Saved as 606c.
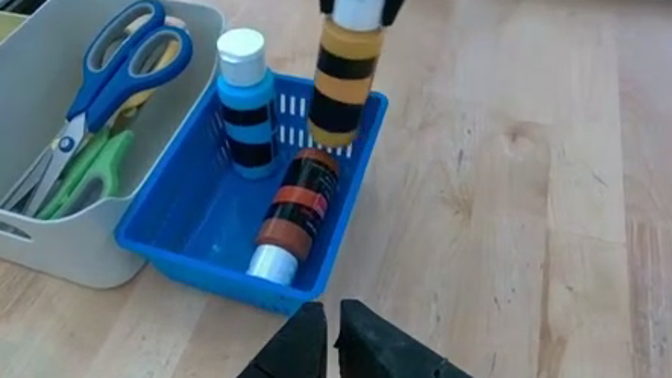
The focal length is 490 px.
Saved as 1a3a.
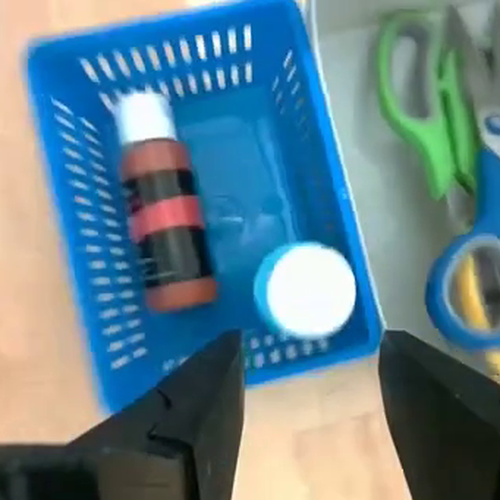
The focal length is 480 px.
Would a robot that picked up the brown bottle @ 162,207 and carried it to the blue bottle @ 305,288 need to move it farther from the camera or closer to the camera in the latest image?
Closer
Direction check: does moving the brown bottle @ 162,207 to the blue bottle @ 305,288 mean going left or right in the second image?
Right
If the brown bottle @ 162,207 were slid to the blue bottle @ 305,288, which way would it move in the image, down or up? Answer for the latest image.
Down
